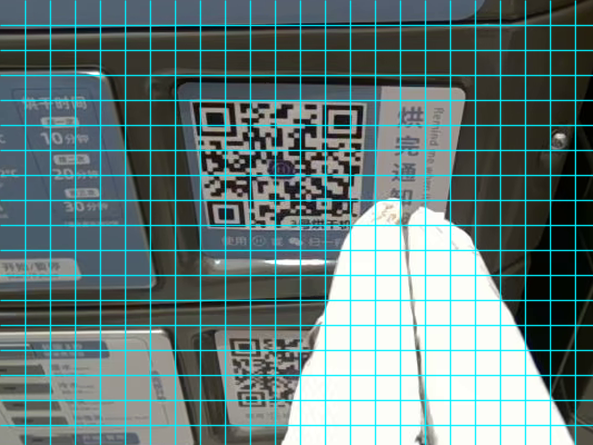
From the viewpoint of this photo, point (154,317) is 33 cm away.
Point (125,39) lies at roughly 23 cm from the camera.
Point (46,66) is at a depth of 24 cm.
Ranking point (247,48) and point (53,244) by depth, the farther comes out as point (53,244).
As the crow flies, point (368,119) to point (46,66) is 11 cm.
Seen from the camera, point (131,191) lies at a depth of 28 cm.
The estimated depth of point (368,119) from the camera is 26 cm.
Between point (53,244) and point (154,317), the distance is 6 cm.
